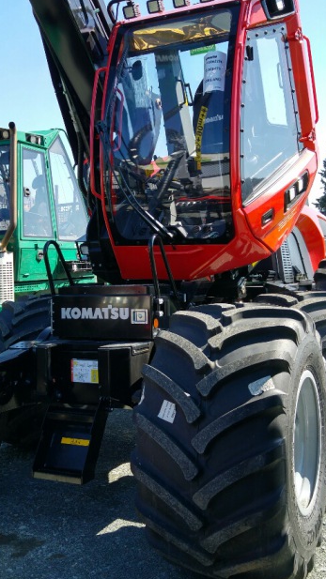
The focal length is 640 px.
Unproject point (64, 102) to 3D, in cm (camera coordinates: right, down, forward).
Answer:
(-81, -154, 514)

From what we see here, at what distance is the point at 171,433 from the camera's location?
284cm

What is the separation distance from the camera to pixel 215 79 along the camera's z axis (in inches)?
155

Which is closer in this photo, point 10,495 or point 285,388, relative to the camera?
point 285,388

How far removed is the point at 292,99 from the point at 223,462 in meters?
2.94

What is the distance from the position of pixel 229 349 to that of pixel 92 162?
6.57 ft

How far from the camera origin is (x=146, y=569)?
3313mm

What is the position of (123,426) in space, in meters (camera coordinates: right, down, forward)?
(-0.36, 1.23, 5.87)

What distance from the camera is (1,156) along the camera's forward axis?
23.8 ft

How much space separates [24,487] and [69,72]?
9.82 feet

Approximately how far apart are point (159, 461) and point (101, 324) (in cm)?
126

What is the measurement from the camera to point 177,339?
3025mm

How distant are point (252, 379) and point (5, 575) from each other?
1645mm

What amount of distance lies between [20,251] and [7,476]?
3052mm

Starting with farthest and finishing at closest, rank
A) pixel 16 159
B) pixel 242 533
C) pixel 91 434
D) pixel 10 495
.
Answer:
pixel 16 159 → pixel 10 495 → pixel 91 434 → pixel 242 533

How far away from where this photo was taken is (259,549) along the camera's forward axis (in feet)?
8.77

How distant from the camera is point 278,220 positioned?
429 centimetres

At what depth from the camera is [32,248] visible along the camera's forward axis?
732cm

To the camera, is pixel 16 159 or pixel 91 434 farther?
pixel 16 159

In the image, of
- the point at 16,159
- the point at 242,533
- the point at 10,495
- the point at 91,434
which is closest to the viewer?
the point at 242,533

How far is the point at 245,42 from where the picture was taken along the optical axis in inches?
155

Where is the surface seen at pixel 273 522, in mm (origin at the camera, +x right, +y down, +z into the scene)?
(444, 929, 2646)

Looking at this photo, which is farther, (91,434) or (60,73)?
(60,73)
